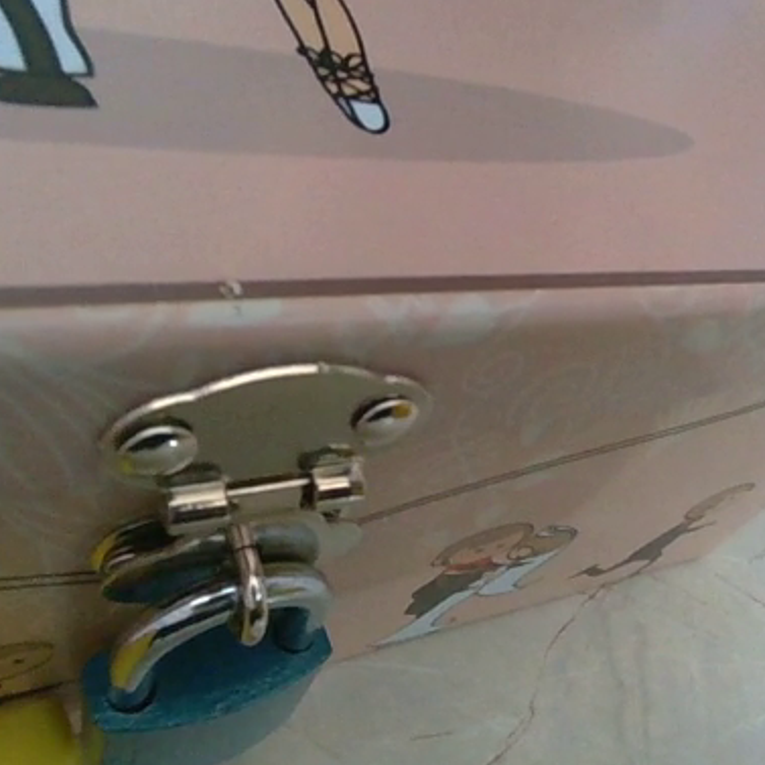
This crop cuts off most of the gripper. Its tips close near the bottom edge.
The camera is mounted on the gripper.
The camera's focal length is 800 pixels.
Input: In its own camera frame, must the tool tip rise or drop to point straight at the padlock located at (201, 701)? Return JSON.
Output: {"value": "up"}
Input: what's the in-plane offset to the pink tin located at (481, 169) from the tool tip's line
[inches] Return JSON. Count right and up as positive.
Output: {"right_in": 0.1, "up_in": 2.5}
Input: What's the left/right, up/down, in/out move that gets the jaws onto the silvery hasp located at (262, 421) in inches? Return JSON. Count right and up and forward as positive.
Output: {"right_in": -0.6, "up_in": 1.9, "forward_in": -0.6}
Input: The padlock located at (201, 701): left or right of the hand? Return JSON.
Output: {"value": "left"}
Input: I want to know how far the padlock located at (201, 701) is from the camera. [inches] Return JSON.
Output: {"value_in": 3.2}
